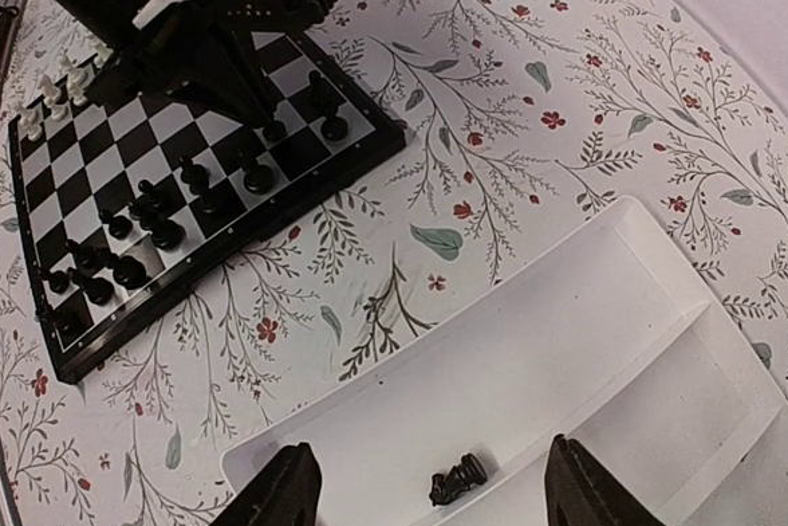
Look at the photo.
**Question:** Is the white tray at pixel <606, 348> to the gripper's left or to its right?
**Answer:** right

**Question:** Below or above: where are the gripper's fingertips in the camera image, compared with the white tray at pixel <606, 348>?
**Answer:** below

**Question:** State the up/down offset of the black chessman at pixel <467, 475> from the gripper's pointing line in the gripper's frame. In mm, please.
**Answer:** 111 millimeters down

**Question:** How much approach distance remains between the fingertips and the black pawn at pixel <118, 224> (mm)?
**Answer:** about 171 millimeters

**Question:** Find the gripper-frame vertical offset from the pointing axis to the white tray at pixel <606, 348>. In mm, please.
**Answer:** 76 millimeters down

